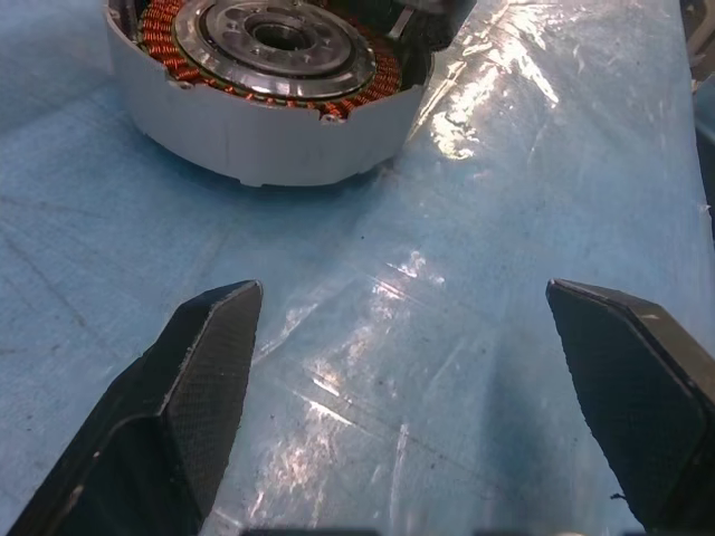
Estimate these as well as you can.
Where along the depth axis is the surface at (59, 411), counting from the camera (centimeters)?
~8 centimeters

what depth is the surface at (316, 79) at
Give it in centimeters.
~12 centimeters

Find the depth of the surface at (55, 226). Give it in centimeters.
~11 centimeters

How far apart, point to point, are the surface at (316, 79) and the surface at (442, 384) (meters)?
~0.09 meters

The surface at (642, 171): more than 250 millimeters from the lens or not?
no

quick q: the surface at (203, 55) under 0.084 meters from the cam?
no

